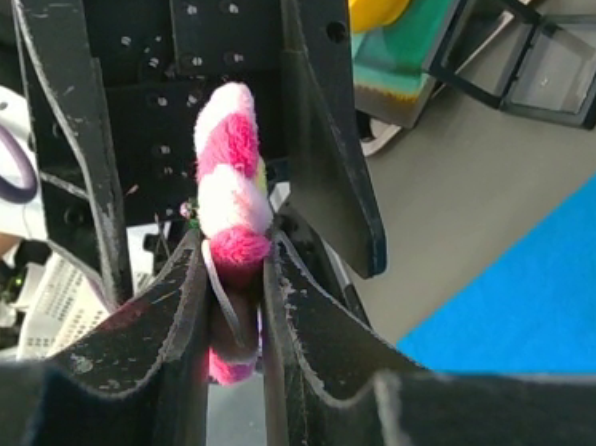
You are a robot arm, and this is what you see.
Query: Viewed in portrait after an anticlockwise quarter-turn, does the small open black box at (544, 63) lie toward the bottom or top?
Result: top
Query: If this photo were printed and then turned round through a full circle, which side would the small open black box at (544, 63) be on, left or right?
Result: right
